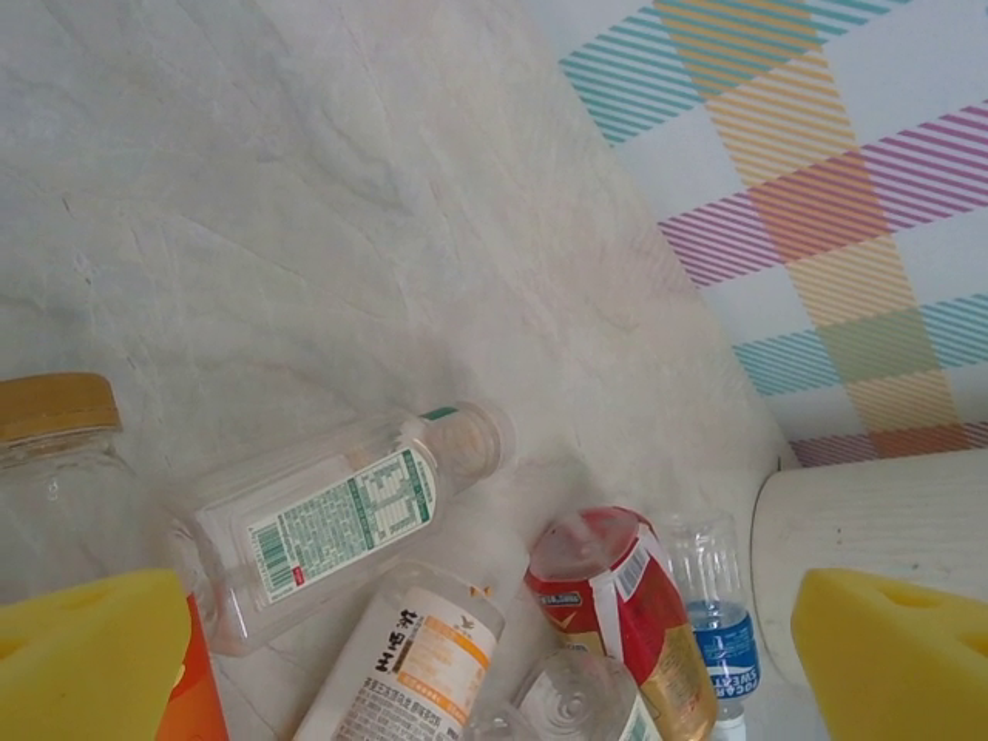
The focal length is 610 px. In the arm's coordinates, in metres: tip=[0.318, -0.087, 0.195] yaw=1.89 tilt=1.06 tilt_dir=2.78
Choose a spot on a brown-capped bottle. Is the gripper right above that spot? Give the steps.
Brown-capped bottle: pixel (54, 448)
Spot straight below the gripper: (104, 576)
Gap right in the picture ≈ -0.030 m
Gap up in the picture ≈ 0.036 m
Picture right, in the arm's axes = (cos(yaw), sin(yaw)) = (cos(1.89), sin(1.89)) = (-0.314, 0.949)
Picture up, in the arm's axes = (-sin(yaw), cos(yaw)) = (-0.949, -0.314)
Move = gap right * picture right + gap up * picture up = -0.030 * (-0.314, 0.949) + 0.036 * (-0.949, -0.314) = (-0.025, -0.040) m
Target = tip + move = (0.318, -0.087) + (-0.025, -0.040) = (0.293, -0.127) m
Length of the move = sqrt((-0.025)^2 + (-0.040)^2) = 0.047 m
Lined up (within 0.02 m)? 0.047 >= 0.02, so no
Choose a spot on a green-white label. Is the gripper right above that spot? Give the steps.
Green-white label: pixel (332, 525)
Spot straight below the gripper: (104, 576)
Gap right in the picture ≈ 0.049 m
Gap up in the picture ≈ 0.017 m
Picture right, in the arm's axes = (cos(yaw), sin(yaw)) = (cos(1.89), sin(1.89)) = (-0.314, 0.949)
Picture up, in the arm's axes = (-sin(yaw), cos(yaw)) = (-0.949, -0.314)
Move = gap right * picture right + gap up * picture up = 0.049 * (-0.314, 0.949) + 0.017 * (-0.949, -0.314) = (-0.032, 0.041) m
Target = tip + move = (0.318, -0.087) + (-0.032, 0.041) = (0.286, -0.046) m
Length of the move = sqrt((-0.032)^2 + 0.041^2) = 0.052 m
Lined up (within 0.02 m)? 0.052 >= 0.02, so no
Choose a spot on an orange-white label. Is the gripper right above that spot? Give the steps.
Orange-white label: pixel (400, 666)
Spot straight below the gripper: (104, 576)
Gap right in the picture ≈ 0.091 m
Gap up in the picture ≈ -0.034 m
Picture right, in the arm's axes = (cos(yaw), sin(yaw)) = (cos(1.89), sin(1.89)) = (-0.314, 0.949)
Picture up, in the arm's axes = (-sin(yaw), cos(yaw)) = (-0.949, -0.314)
Move = gap right * picture right + gap up * picture up = 0.091 * (-0.314, 0.949) + (-0.034) * (-0.949, -0.314) = (0.004, 0.097) m
Target = tip + move = (0.318, -0.087) + (0.004, 0.097) = (0.322, 0.010) m
Length of the move = sqrt(0.004^2 + 0.097^2) = 0.097 m
Lined up (within 0.02 m)? 0.097 >= 0.02, so no
